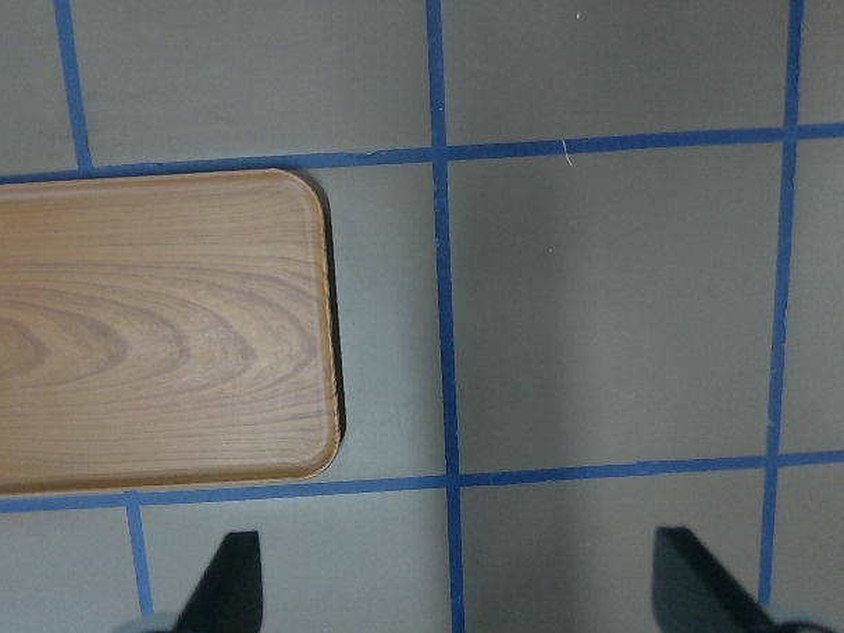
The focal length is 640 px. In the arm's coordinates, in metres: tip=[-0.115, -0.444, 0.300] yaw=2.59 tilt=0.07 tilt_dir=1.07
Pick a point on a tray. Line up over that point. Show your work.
Tray: at (143, 335)
Where the gripper would land: (418, 320)
Gap right in the image ≈ -0.196 m
Gap up in the image ≈ -0.008 m
Image right, in the arm's axes = (cos(yaw), sin(yaw)) = (cos(2.59), sin(2.59)) = (-0.852, 0.524)
Image up, in the arm's axes = (-sin(yaw), cos(yaw)) = (-0.524, -0.852)
Move = gap right × image right + gap up × image up = -0.196 × (-0.852, 0.524) + (-0.008) × (-0.524, -0.852) = (0.171, -0.096) m
New position = tip + move = (-0.115, -0.444) + (0.171, -0.096) = (0.056, -0.540) m
Length of the move = √(0.171² + (-0.096)²) = 0.196 m
Already lined up (within 0.02 m)? 0.196 ≥ 0.02, so no
